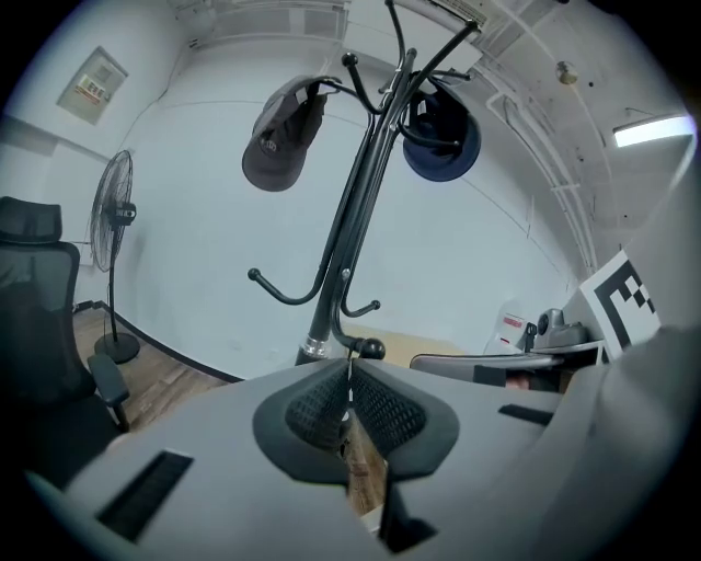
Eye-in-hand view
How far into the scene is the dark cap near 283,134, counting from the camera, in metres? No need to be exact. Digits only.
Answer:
0.28
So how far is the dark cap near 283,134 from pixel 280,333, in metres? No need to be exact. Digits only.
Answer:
1.13
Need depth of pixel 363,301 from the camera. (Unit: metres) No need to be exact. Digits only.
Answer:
1.18
